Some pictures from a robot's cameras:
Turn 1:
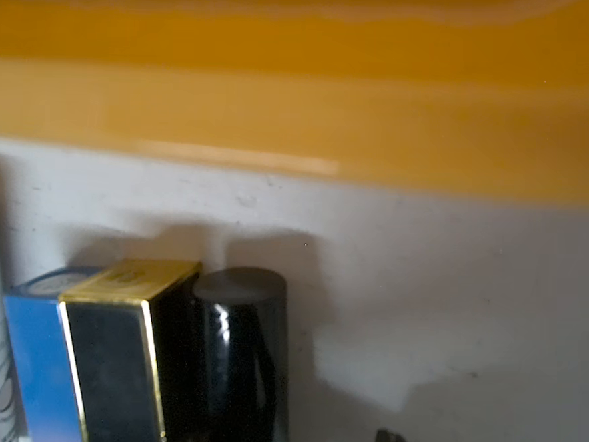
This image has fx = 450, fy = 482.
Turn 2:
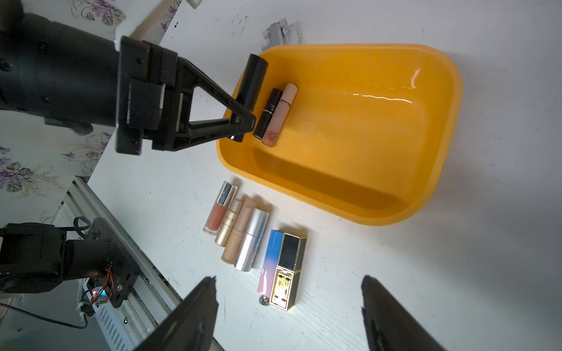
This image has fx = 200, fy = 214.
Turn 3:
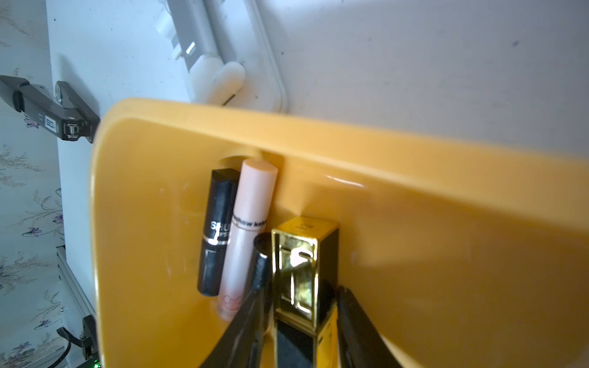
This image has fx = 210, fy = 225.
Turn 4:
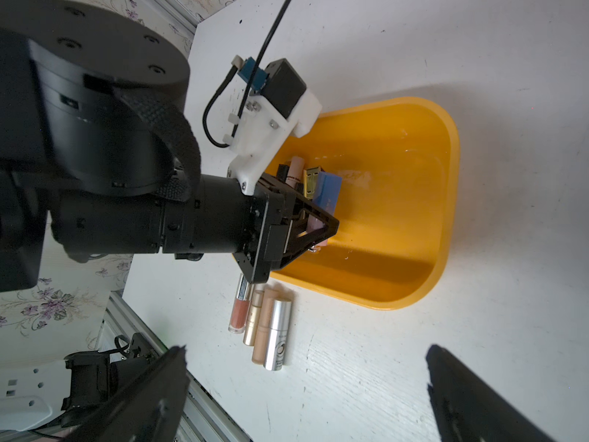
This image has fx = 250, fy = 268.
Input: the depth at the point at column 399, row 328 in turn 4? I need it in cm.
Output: approx. 23.3 cm
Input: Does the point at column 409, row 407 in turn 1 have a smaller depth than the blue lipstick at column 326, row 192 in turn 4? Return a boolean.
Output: true
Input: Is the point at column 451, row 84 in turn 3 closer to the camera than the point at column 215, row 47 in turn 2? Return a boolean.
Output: true
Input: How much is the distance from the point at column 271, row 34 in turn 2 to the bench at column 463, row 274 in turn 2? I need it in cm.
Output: approx. 38.3 cm
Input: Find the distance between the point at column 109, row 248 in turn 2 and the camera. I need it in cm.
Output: approx. 38.8 cm
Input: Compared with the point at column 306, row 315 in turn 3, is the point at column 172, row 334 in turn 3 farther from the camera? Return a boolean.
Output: true
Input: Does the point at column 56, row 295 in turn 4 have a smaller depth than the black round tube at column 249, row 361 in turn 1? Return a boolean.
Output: false
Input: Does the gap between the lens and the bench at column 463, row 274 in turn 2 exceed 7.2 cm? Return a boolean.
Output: true
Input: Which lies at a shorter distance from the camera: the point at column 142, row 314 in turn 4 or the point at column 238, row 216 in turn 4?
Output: the point at column 238, row 216 in turn 4
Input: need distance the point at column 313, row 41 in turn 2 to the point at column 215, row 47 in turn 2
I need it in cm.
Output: approx. 23.3 cm
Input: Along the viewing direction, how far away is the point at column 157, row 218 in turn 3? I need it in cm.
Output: approx. 10.9 cm
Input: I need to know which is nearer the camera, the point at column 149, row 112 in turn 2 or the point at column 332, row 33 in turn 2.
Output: the point at column 149, row 112 in turn 2
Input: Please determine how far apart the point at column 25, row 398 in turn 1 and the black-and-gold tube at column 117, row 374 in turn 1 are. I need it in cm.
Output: approx. 3.1 cm
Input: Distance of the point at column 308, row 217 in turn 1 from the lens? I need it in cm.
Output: approx. 9.9 cm
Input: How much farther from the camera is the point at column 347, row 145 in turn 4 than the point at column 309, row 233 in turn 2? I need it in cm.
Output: 4.3 cm
